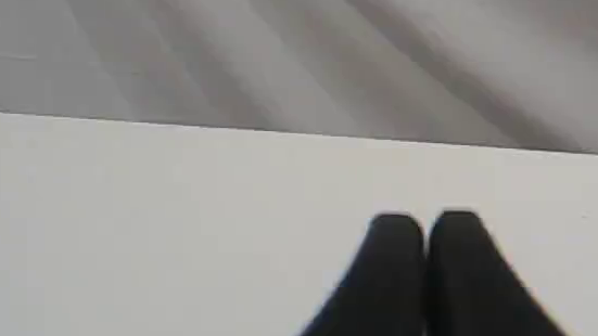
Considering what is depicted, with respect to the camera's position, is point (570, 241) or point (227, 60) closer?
point (570, 241)

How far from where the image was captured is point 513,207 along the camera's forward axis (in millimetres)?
623

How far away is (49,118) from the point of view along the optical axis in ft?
2.573

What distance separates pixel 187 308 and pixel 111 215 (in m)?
0.121

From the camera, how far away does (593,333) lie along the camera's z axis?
0.501 m

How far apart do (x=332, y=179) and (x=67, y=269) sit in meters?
0.180

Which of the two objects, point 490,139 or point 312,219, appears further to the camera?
point 490,139

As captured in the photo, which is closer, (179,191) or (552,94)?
(179,191)

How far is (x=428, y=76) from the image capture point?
121.4 centimetres

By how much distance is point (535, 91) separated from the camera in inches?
46.63

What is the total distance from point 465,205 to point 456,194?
0.049ft

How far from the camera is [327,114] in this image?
4.167 feet

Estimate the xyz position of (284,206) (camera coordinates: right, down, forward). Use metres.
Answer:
(-0.009, 0.024, 0.638)

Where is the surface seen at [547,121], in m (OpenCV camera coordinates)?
(0.309, -0.055, 1.197)

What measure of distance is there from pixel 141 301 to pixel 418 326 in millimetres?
473

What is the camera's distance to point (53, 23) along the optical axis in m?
1.292

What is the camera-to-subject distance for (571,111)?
46.84 inches

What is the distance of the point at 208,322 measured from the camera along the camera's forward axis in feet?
1.736

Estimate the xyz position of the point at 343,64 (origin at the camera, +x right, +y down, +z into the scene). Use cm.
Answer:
(5.5, -13.1, 123.8)

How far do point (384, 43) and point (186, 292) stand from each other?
27.99 inches

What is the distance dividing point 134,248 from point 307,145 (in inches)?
6.57
